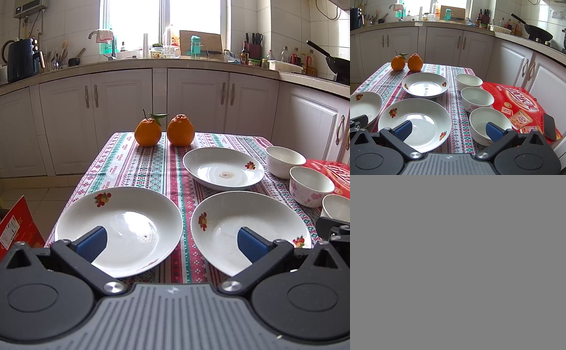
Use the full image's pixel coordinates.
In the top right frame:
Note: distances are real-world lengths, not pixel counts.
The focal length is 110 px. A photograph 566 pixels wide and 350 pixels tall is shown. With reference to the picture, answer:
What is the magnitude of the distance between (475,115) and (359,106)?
0.372 m

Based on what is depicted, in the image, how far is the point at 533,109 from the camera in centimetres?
45.6

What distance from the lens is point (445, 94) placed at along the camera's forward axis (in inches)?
16.83

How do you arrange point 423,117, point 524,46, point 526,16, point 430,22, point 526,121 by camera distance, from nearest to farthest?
point 423,117 → point 526,121 → point 524,46 → point 430,22 → point 526,16

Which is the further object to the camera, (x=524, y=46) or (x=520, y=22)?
(x=520, y=22)

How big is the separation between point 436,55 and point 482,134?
3.520ft

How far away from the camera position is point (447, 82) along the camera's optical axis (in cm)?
44.8

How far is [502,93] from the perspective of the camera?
53.0cm

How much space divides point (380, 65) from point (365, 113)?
3.653 feet

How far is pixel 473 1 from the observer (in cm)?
134.1

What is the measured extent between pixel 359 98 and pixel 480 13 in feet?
5.582

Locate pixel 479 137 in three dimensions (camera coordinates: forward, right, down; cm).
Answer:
(22.8, 4.9, 10.8)

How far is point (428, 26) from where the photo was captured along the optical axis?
1022mm

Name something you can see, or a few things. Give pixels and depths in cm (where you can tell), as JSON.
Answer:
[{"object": "black phone", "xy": [549, 127]}, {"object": "red box", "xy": [519, 101], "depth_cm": 50.1}]

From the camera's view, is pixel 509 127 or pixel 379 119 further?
pixel 509 127

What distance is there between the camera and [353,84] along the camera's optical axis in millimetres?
1111

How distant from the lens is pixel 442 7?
4.233 ft

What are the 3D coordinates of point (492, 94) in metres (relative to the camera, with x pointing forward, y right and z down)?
(0.511, 0.160, 0.029)
